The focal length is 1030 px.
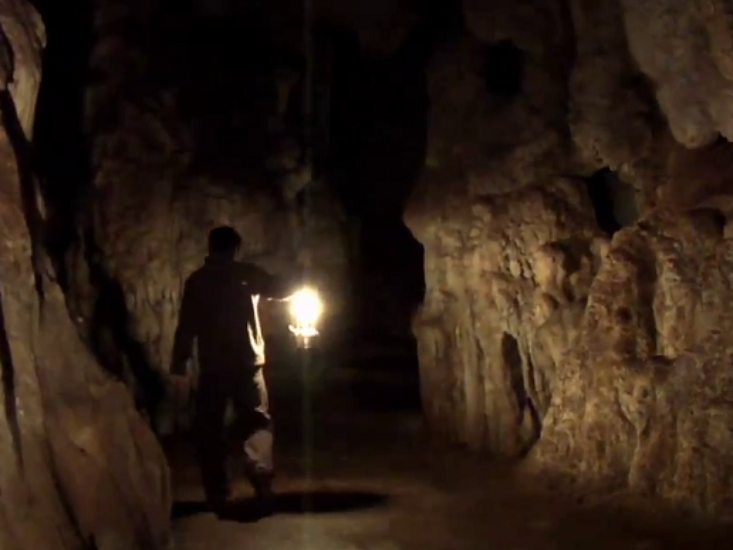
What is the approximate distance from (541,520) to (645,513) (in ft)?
2.44

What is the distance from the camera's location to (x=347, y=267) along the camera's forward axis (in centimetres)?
1592

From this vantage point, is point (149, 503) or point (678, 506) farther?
point (678, 506)

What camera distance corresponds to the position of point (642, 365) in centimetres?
806

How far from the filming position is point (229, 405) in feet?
24.3

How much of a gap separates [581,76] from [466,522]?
457cm

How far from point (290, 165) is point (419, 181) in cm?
243

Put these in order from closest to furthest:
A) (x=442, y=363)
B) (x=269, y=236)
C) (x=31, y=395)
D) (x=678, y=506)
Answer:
(x=31, y=395) < (x=678, y=506) < (x=442, y=363) < (x=269, y=236)

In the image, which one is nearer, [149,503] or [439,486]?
[149,503]

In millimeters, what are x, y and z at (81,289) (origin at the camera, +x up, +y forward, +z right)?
(-167, 12046, -3349)

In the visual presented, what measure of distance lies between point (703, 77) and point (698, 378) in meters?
2.30

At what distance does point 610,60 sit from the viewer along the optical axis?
9688 millimetres

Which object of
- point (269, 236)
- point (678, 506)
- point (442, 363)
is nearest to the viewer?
point (678, 506)

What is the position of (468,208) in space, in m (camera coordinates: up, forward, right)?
(0.71, 10.93, 1.07)

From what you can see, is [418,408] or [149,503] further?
[418,408]

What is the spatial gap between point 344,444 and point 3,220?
7.24 metres

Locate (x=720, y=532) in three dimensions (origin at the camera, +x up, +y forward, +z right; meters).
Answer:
(-1.72, 6.90, 2.37)

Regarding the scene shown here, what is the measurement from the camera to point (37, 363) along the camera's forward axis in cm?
553

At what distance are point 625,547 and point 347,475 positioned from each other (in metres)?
3.63

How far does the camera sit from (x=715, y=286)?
25.1 feet

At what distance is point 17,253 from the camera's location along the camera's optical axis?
17.6 feet

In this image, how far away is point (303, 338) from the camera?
27.6 ft

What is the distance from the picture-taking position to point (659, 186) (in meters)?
9.03
